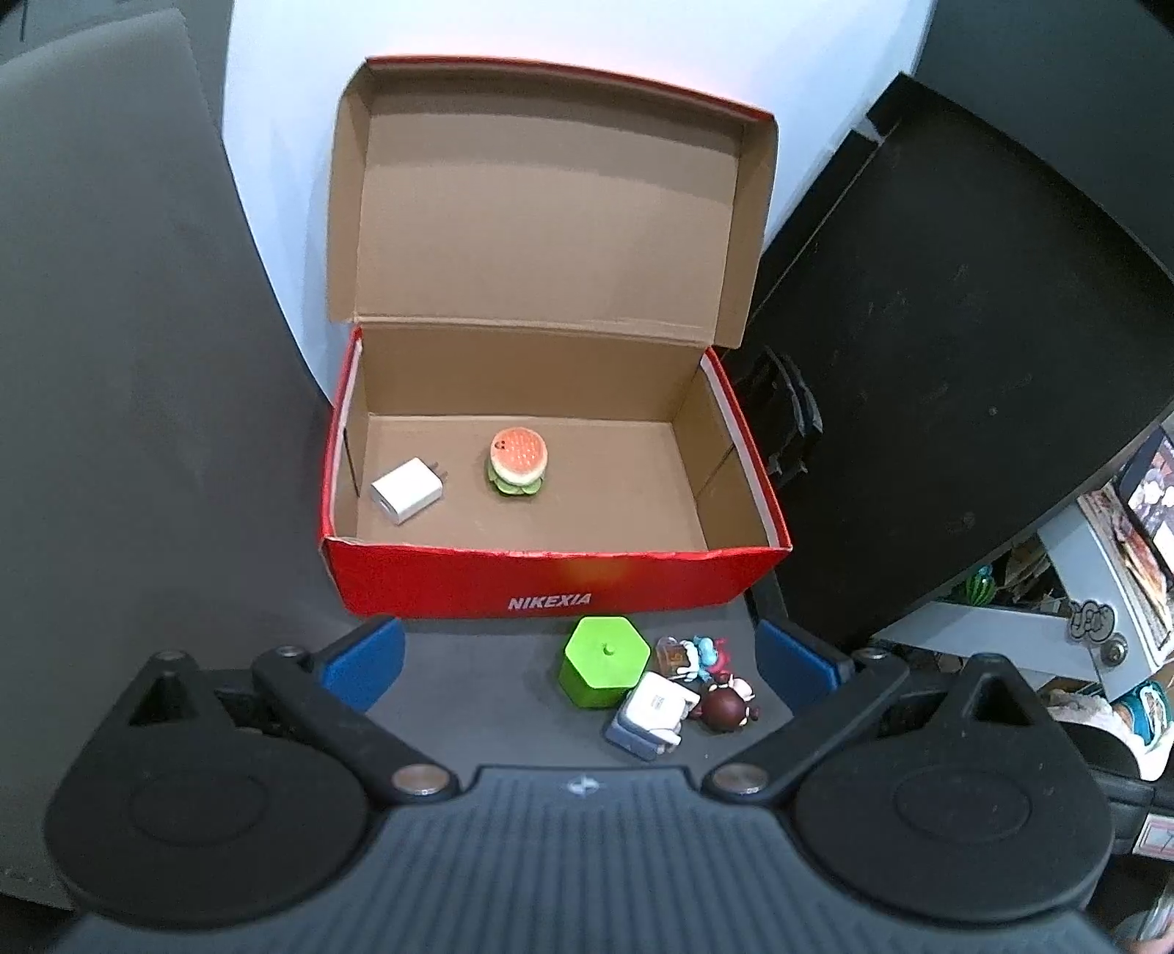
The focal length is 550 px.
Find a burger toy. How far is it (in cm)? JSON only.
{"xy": [515, 468], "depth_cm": 43.3}
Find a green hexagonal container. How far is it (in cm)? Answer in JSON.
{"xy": [605, 654], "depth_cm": 34.1}
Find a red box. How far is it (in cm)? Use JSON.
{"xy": [548, 240], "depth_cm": 38.8}
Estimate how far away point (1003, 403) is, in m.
0.28
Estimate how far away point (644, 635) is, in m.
0.41
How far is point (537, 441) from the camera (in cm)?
45.1
